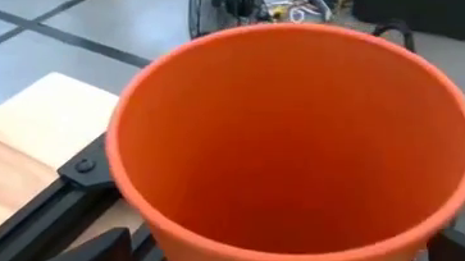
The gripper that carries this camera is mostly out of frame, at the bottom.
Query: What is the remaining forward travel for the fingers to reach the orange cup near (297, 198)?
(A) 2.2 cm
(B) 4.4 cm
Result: B
